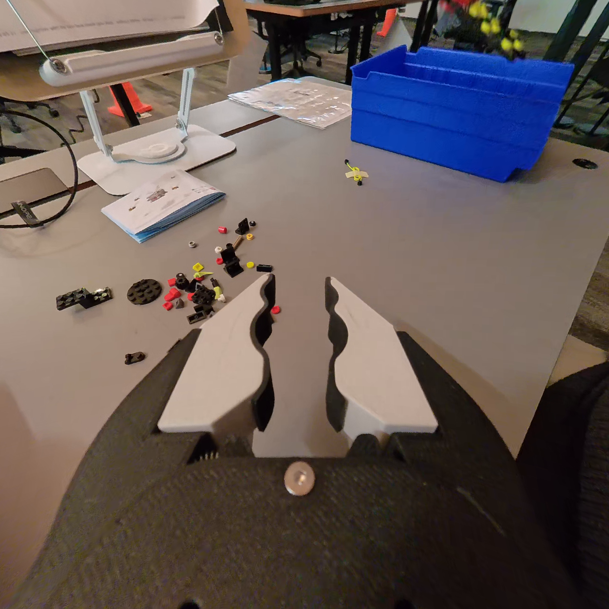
The estimated depth of the blue bin seen at (x=455, y=108) from the camera is 13.9 in.
The estimated depth of the booklet seen at (x=165, y=204) from the camera is 13.1 in.
The round black plate seen at (x=144, y=291) is at a depth of 10.3 in.
Measured from the camera, the white stand seen at (x=154, y=151) sits behind the grey table seen at (x=428, y=263) by 5.4 in.
